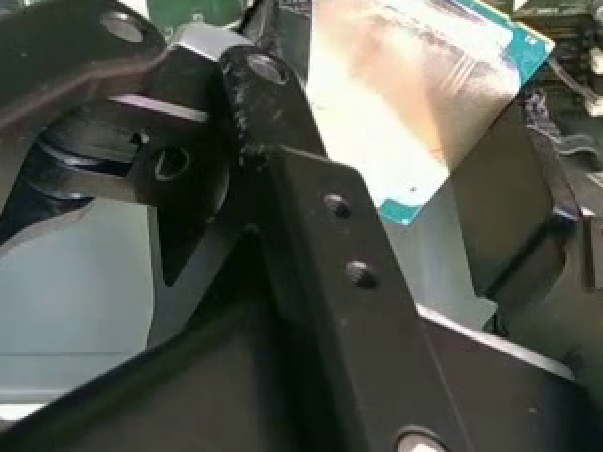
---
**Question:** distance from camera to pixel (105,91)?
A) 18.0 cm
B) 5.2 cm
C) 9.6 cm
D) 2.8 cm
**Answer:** C) 9.6 cm

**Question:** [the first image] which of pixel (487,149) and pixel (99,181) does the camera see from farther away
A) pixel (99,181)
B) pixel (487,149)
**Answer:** B) pixel (487,149)

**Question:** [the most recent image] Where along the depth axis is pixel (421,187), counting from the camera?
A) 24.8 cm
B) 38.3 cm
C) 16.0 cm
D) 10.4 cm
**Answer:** C) 16.0 cm

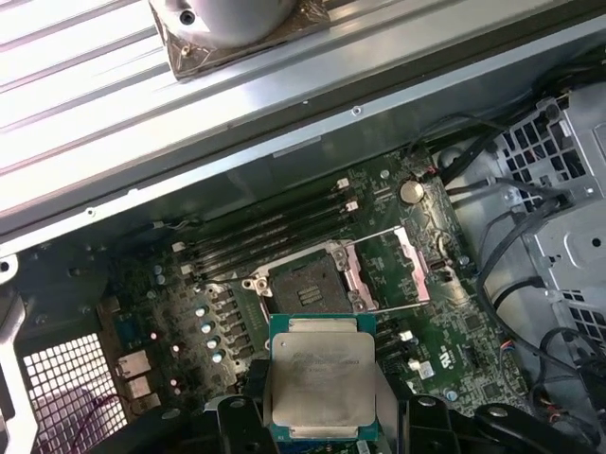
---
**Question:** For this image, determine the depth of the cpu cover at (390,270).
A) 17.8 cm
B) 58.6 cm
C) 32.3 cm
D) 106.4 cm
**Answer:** C) 32.3 cm

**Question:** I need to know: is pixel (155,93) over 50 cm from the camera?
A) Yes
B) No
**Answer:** B) No

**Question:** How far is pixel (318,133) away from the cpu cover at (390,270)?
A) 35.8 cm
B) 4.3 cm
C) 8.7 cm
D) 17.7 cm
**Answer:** D) 17.7 cm

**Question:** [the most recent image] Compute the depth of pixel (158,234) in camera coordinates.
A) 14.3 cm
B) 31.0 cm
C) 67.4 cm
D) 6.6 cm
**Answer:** B) 31.0 cm

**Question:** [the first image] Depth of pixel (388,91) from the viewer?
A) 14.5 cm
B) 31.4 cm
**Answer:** A) 14.5 cm

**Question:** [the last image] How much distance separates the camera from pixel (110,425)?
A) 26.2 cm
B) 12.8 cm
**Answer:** A) 26.2 cm

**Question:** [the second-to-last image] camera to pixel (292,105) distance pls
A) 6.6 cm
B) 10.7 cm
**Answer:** B) 10.7 cm

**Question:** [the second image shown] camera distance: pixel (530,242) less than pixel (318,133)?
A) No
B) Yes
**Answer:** A) No

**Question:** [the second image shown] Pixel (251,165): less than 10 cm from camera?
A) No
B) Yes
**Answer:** A) No

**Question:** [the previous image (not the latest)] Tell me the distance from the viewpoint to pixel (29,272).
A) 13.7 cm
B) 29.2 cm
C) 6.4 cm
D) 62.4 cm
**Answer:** B) 29.2 cm

